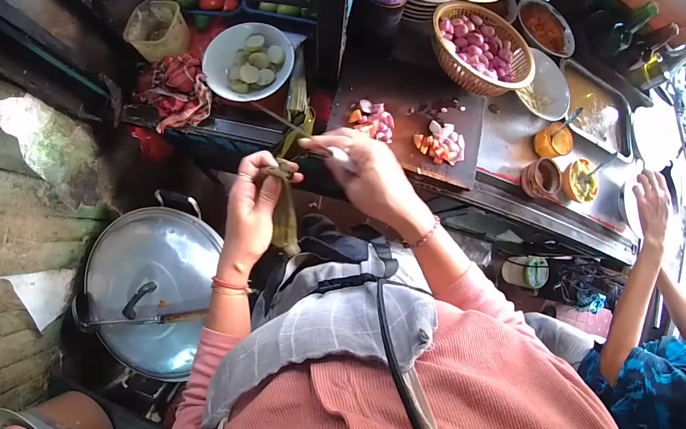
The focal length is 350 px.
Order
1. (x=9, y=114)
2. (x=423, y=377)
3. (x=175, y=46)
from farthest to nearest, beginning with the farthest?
(x=175, y=46) > (x=9, y=114) > (x=423, y=377)

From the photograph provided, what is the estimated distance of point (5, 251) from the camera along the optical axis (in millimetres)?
375

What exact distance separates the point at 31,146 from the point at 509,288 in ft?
5.656

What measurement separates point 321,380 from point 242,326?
214 mm

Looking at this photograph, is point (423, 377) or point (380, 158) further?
point (380, 158)

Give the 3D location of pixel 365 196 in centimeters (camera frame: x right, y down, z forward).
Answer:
(2.4, -1.9, 36.6)

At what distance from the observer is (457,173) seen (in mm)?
552

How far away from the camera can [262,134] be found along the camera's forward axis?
22.63 inches

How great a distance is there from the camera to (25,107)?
0.356 meters

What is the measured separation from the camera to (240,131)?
569 mm

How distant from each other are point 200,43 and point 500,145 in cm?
61.0

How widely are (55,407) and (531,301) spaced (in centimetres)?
187.1

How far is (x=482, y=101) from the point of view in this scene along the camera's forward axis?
573 mm

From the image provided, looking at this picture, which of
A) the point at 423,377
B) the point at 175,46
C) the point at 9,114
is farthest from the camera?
the point at 175,46

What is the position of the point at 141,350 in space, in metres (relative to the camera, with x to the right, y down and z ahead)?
(-0.405, 0.280, 0.584)

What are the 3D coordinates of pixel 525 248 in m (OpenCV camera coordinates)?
(0.670, 0.111, 1.134)

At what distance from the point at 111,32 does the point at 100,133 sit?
228 millimetres

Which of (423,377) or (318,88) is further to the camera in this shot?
(318,88)

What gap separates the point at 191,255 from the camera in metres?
0.597

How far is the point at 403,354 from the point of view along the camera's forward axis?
22.0 cm

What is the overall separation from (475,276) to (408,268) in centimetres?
14.8

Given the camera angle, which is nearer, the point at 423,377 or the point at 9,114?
the point at 423,377

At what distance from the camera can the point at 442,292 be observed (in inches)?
14.38
